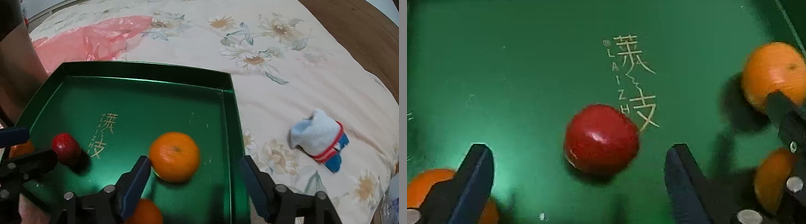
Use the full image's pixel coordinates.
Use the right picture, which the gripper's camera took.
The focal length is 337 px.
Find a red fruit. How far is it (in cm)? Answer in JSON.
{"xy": [601, 138], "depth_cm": 14.4}
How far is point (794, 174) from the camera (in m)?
0.109
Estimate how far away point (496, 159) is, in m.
0.165
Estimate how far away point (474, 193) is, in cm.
8.9
